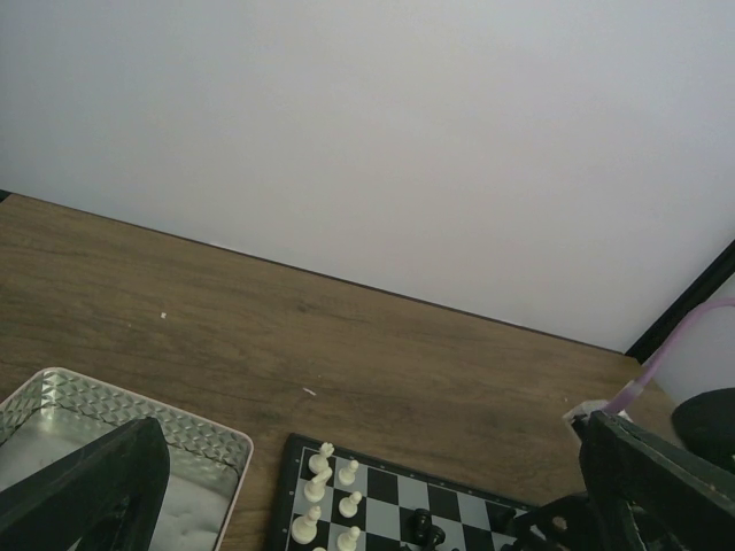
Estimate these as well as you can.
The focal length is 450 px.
[request] I want the one farther from the camera, the spot at pixel 505,180 or the spot at pixel 223,289.
A. the spot at pixel 223,289 B. the spot at pixel 505,180
[reply] B.
[request] How far is the spot at pixel 346,404 from where the picture was taken?
A. 724 mm B. 502 mm C. 1045 mm
[reply] B.
[request] What's the depth to the spot at pixel 184,287?
A. 546 mm B. 302 mm C. 990 mm
[reply] A.
[request] Roughly how far is the spot at pixel 184,287 from the spot at pixel 505,180 in the actual scene?
A. 486 mm B. 979 mm
[reply] A.
[request] Give the depth of the spot at pixel 376,218 relative to the camera.
A. 691 mm B. 1478 mm
[reply] A.
[request] What distance is there between the spot at pixel 555,451 and the spot at pixel 376,218?
A. 232 mm B. 409 mm
[reply] B.
[request] Camera distance of the spot at pixel 298,287?
A. 647 mm B. 1093 mm
[reply] A.
